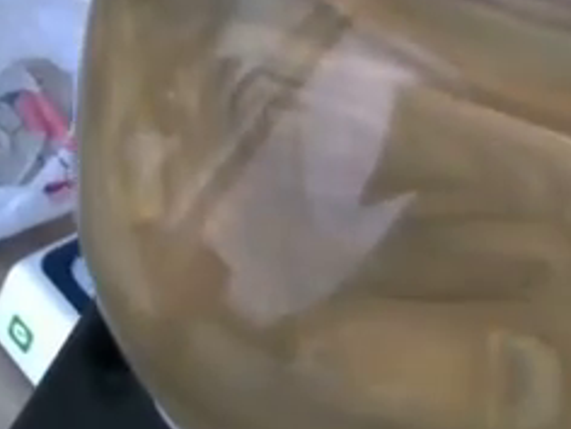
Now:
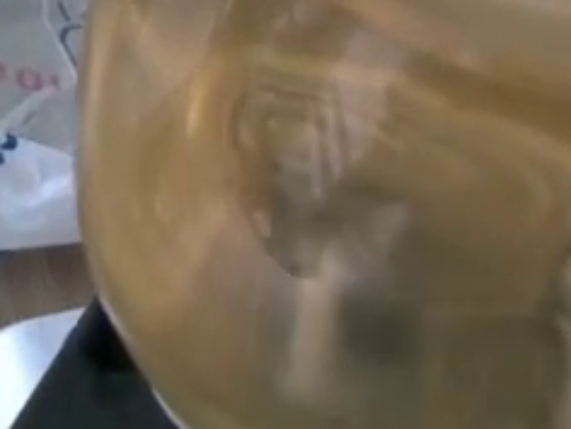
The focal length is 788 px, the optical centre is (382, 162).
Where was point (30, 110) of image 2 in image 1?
out of view
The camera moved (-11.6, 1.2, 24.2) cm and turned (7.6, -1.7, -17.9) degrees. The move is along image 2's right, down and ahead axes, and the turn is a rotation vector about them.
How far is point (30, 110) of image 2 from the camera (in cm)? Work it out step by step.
Same point in image 1: out of view, so can't triangulate
Depth: about 28.4 cm
